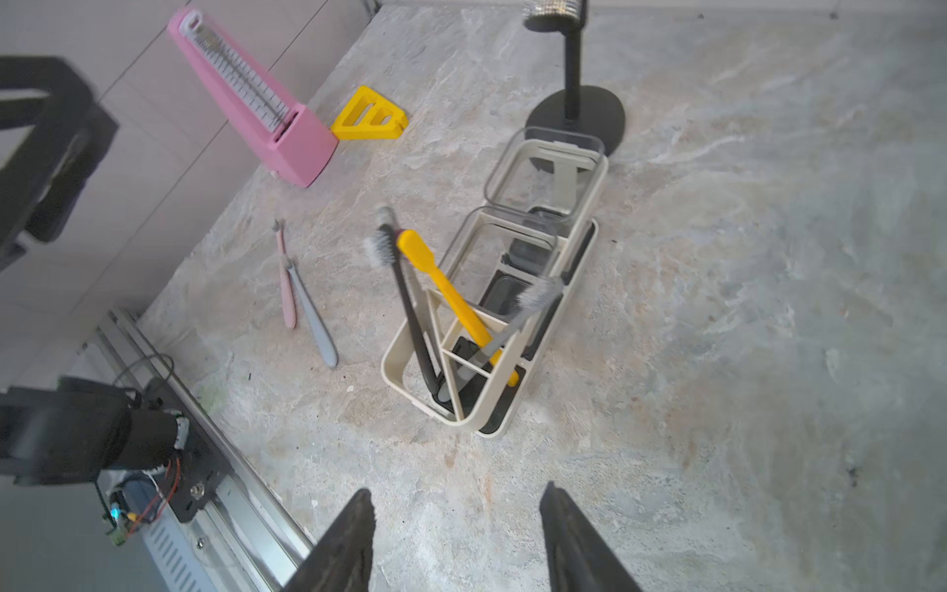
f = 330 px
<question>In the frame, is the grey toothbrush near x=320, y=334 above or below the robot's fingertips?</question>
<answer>above</answer>
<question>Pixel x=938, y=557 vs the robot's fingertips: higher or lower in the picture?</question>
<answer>lower</answer>
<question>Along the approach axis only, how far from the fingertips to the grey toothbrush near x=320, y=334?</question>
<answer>about 29 centimetres</answer>
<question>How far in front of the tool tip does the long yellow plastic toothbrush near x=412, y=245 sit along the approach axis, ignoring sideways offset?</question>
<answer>about 12 centimetres</answer>
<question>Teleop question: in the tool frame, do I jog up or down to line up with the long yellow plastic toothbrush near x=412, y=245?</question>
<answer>up</answer>
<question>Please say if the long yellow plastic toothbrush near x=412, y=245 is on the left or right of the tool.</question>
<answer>left</answer>
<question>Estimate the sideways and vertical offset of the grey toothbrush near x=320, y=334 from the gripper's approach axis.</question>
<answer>left 17 centimetres / down 12 centimetres</answer>
